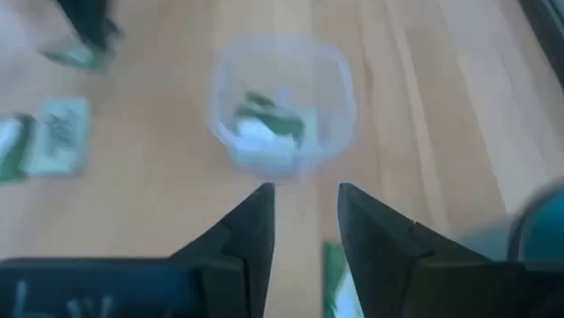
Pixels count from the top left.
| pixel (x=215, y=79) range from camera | 10 inches |
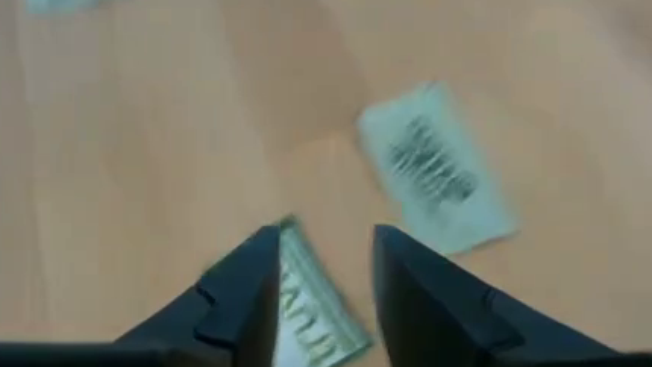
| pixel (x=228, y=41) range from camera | 8 inches |
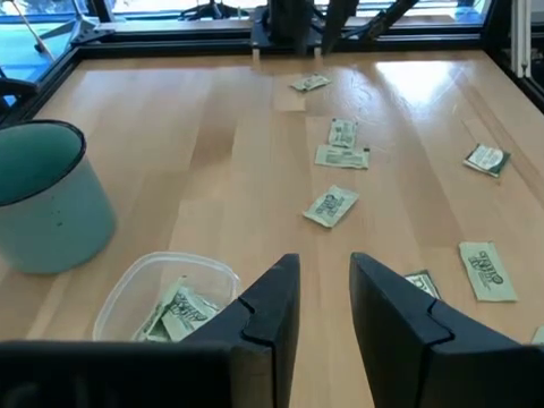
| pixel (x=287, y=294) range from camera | 3 inches |
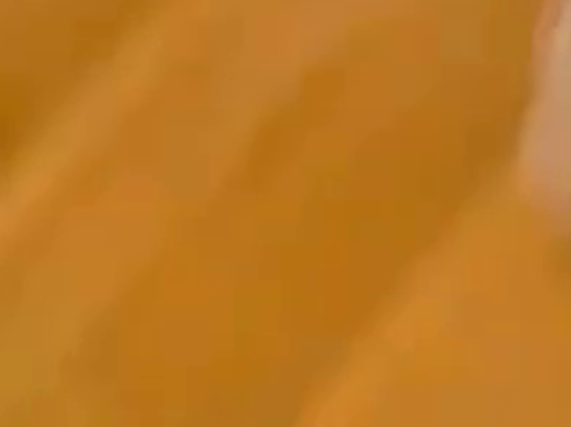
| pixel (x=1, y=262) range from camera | 9 inches |
